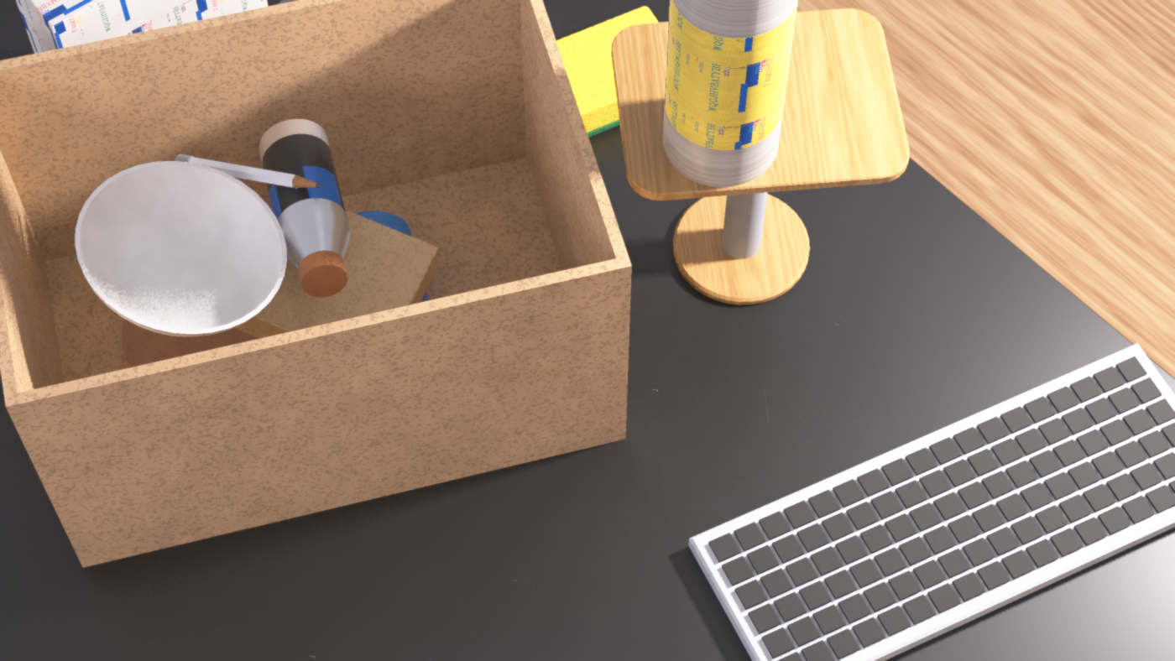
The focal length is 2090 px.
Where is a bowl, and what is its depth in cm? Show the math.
Location: (180, 248)
Edges: (76, 225), (284, 273)
Apparent span = √((284 - 76)² + (273 - 225)²) = 213 px
Actual span ≈ 13.3 cm
Depth = focal length · actual span / apparent span = 2090 · 13.3 / 213 = 130.5 cm
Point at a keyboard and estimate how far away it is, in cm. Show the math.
Location: (953, 520)
Edges: (918, 439), (992, 609)
Apparent span = √((992 - 918)² + (609 - 439)²) = 185 px
Actual span ≈ 13.1 cm
Depth = focal length · actual span / apparent span = 2090 · 13.1 / 185 = 148.0 cm
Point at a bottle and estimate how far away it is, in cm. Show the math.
Location: (308, 208)
Edges: (275, 216), (341, 199)
Apparent span = √((341 - 275)² + (216 - 199)²) = 68 px
Actual span ≈ 4.4 cm
Depth = focal length · actual span / apparent span = 2090 · 4.4 / 68 = 135.2 cm
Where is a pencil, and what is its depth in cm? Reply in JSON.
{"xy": [253, 173], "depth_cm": 136.9}
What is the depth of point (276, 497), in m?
1.397
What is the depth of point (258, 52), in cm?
140.3
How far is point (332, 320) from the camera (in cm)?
138.8
